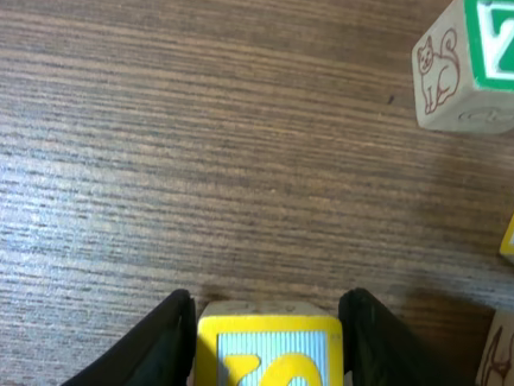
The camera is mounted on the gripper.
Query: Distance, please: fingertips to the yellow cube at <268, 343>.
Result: 1.7 centimeters
